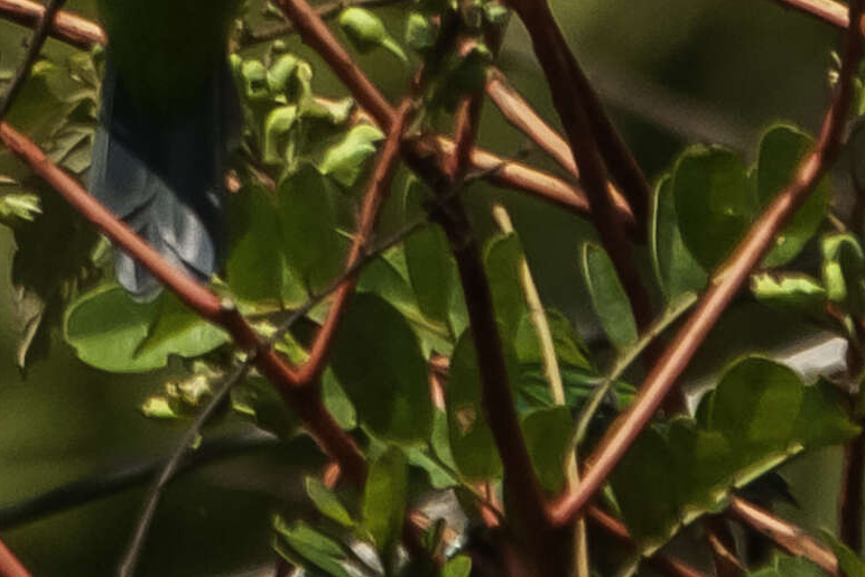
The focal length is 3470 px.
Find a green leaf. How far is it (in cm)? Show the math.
Location: (771, 416)
Edges: (698, 410), (854, 422)
Size in the image = √((854 - 698)² + (422 - 410)²) = 156 px
True size ≈ 3.4 cm
Depth = focal length · true size / size in the image = 3470 · 3.4 / 156 = 75.6 cm
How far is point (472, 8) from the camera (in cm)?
72.6
